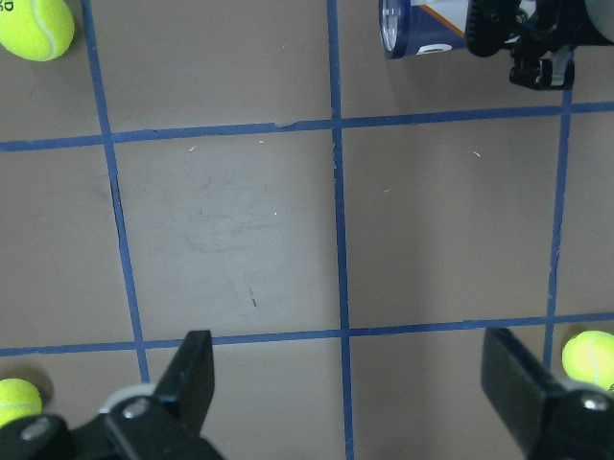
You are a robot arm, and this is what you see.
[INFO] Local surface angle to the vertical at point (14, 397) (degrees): 15
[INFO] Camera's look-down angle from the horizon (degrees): 76
